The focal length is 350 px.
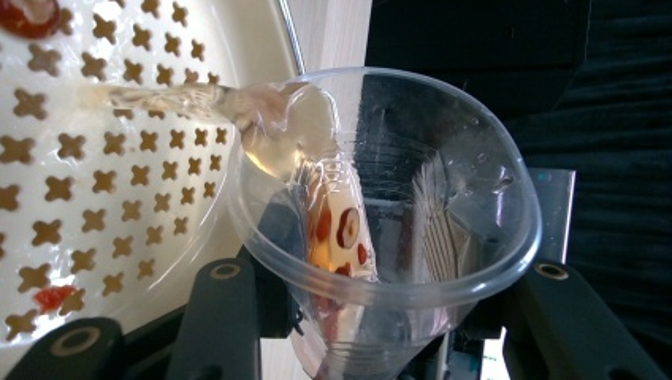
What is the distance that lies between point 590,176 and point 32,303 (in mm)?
2554

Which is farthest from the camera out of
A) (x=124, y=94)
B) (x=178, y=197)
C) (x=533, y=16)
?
(x=533, y=16)

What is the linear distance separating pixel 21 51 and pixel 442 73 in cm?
169.5

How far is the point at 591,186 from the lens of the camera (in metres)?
2.071

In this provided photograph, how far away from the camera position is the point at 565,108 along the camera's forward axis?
80.37 inches

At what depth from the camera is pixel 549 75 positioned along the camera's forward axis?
4.955ft

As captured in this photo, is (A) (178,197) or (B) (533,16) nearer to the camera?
(A) (178,197)

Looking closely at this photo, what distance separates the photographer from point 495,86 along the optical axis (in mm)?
1620

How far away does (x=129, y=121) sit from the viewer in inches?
4.03

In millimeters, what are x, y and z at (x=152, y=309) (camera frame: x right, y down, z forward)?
(-59, 39, 111)

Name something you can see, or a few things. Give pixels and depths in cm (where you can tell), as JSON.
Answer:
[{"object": "cream perforated strainer bowl", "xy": [119, 159], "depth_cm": 10.1}, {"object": "clear plastic cup", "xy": [411, 182]}]

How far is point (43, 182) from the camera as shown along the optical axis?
0.084 metres

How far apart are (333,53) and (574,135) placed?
2.137 m

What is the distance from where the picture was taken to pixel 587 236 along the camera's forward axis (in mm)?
2146

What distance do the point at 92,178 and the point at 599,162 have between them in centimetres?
254.0

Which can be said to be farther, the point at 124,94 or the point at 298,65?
the point at 298,65

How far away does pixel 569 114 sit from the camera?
2036 mm

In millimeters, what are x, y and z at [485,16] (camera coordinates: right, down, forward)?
(647, -746, 1474)
